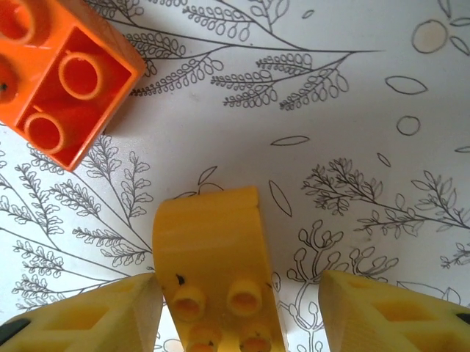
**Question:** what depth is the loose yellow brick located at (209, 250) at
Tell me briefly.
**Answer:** The distance from the camera to the loose yellow brick located at (209, 250) is 76 mm.

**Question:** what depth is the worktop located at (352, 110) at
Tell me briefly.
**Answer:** The distance from the camera to the worktop located at (352, 110) is 79 mm.

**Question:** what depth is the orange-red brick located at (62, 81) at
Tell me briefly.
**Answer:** The distance from the camera to the orange-red brick located at (62, 81) is 63 mm.

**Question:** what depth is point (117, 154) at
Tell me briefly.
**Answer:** The distance from the camera to point (117, 154) is 88 mm.

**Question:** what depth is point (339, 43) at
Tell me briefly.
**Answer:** The distance from the camera to point (339, 43) is 74 mm.

